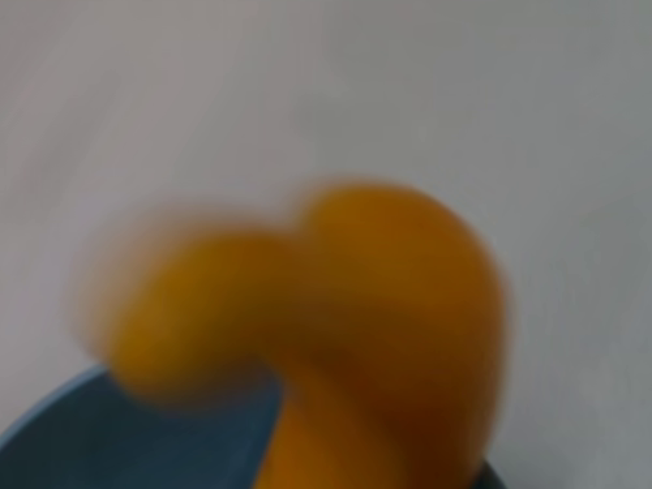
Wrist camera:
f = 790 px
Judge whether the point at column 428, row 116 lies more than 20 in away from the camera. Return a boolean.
false
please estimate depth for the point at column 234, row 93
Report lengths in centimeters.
32.9 cm
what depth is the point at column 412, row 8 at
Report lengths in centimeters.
32.0 cm
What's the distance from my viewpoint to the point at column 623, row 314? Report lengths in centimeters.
25.1 cm
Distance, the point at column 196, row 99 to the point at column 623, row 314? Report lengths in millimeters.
190 mm
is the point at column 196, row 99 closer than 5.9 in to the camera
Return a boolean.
false
